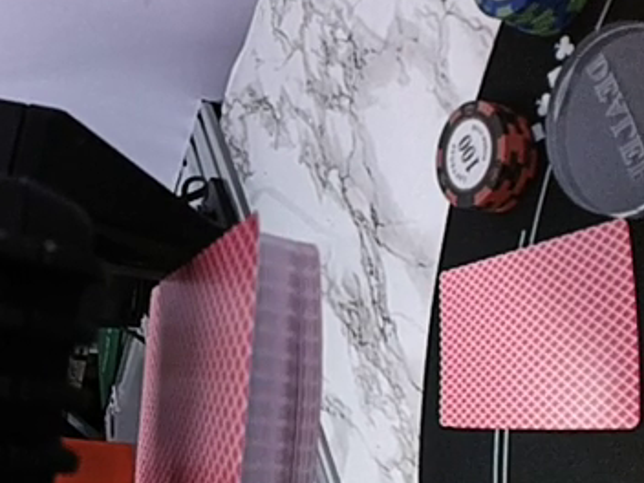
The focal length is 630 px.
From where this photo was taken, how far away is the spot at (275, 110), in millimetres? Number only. 453
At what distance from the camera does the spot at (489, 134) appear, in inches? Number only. 8.7
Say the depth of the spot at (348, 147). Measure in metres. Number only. 0.350
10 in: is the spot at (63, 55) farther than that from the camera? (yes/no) yes
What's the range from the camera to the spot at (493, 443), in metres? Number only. 0.221
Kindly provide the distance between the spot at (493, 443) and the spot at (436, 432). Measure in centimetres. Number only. 3.5
